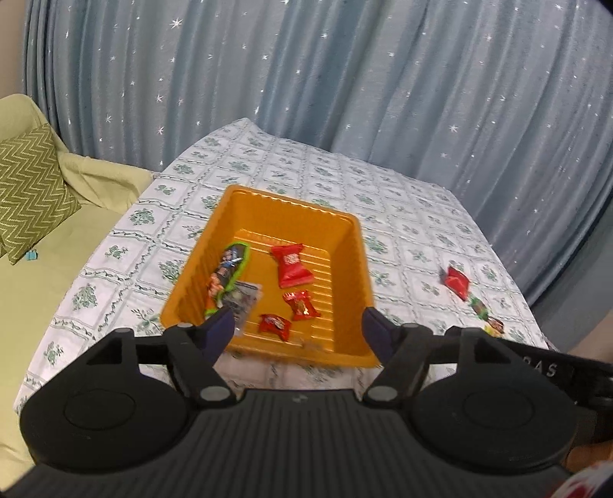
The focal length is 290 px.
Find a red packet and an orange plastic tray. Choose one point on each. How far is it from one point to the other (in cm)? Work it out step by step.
Red packet: at (292, 272), depth ≈ 39.1 cm
Orange plastic tray: at (264, 220), depth ≈ 45.6 cm
Offset across the image ≈ 8.9 cm
Depth offset = 45.6 − 39.1 = 6.5 cm
Distance = √(offset across the image² + depth offset²) = √(8.9² + 6.5²) = 11.0 cm
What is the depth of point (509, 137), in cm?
83.9
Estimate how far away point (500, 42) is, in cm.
58.9
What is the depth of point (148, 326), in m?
0.285
